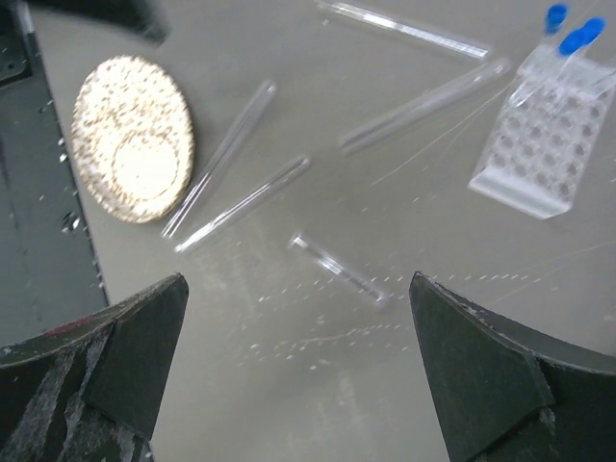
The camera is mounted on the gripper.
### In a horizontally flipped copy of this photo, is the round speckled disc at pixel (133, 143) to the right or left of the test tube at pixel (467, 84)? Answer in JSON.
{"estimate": "right"}

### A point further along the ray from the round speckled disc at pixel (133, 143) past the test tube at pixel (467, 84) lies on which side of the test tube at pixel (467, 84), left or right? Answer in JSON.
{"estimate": "right"}

